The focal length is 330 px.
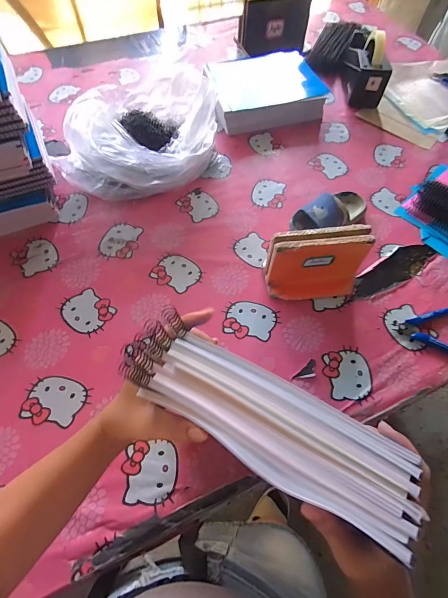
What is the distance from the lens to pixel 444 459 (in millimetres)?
1248

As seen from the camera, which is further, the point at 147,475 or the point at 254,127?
the point at 254,127

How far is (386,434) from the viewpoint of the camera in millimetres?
260

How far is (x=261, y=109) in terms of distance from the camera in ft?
2.534

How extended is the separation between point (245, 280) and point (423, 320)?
30.7cm

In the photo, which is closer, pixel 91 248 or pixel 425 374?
pixel 425 374

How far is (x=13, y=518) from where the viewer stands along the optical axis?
0.914ft

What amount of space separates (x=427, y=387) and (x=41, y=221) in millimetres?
736

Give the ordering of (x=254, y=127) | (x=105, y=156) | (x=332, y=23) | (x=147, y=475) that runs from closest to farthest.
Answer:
(x=147, y=475) → (x=105, y=156) → (x=254, y=127) → (x=332, y=23)

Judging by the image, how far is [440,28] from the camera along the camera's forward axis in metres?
1.248

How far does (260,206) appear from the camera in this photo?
2.256 ft

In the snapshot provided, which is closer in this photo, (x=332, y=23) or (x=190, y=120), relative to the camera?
(x=190, y=120)

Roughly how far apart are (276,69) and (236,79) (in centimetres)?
12.6

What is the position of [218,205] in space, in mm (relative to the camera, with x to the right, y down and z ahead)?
(-11, -194, 686)

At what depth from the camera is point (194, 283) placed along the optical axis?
0.592m

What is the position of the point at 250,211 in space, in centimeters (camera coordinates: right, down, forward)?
(5.5, -17.9, 68.0)

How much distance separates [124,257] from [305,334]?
1.159ft

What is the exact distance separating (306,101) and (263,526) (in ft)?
3.065

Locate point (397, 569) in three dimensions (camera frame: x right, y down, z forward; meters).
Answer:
(0.142, 0.221, 0.272)

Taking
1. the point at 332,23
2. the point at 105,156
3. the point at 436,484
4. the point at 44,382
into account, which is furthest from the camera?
the point at 436,484

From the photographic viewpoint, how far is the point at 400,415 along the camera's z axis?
135.6 cm

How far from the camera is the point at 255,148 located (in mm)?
778
